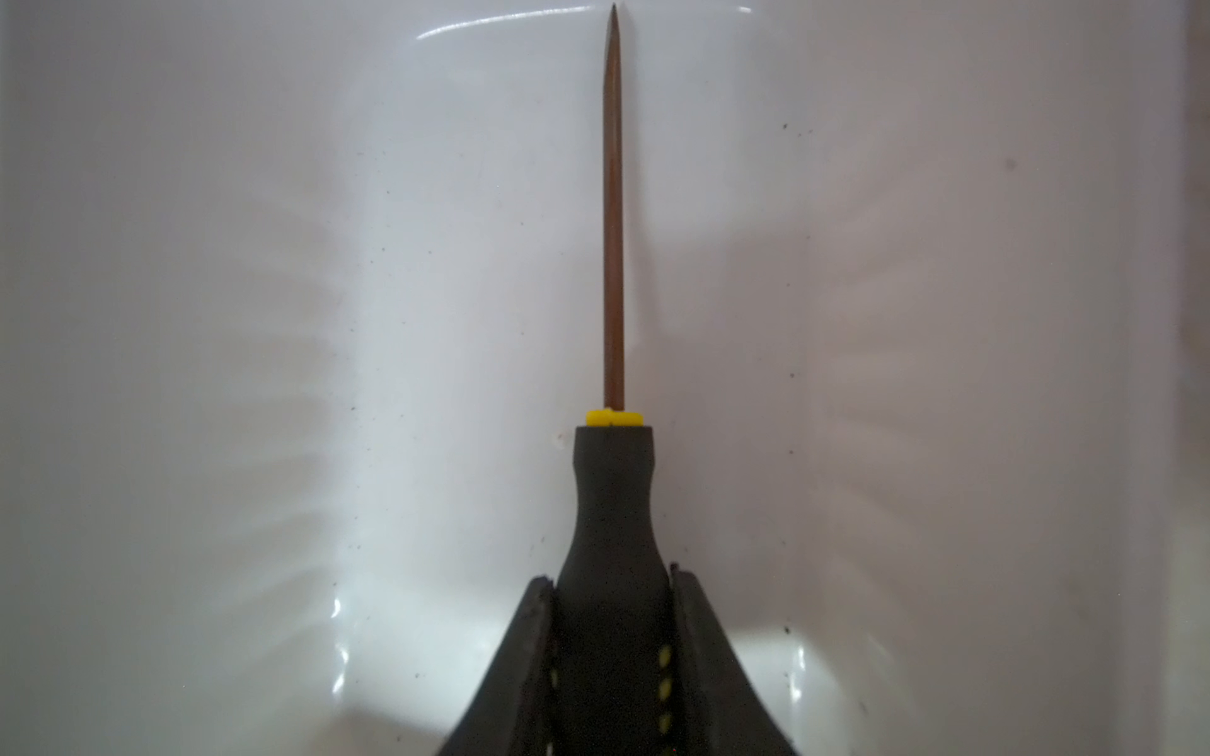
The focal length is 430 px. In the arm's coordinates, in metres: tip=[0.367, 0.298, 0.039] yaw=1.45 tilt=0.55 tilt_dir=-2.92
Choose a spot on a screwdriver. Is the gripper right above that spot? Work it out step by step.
Screwdriver: pixel (611, 673)
Where the gripper would land: (606, 610)
Error right in the picture ≈ 0.005 m
Error up in the picture ≈ -0.001 m
Picture right, in the arm's axes = (cos(yaw), sin(yaw)) = (cos(1.45), sin(1.45)) = (0.121, 0.993)
Picture up, in the arm's axes = (-sin(yaw), cos(yaw)) = (-0.993, 0.121)
Move = error right · picture right + error up · picture up = 0.005 · (0.121, 0.993) + (-0.001) · (-0.993, 0.121) = (0.002, 0.005) m
Target = tip + move = (0.367, 0.298) + (0.002, 0.005) = (0.369, 0.303) m
Length of the move = √(0.002² + 0.005²) = 0.005 m
Lined up (within 0.02 m)? 0.005 < 0.02, so yes
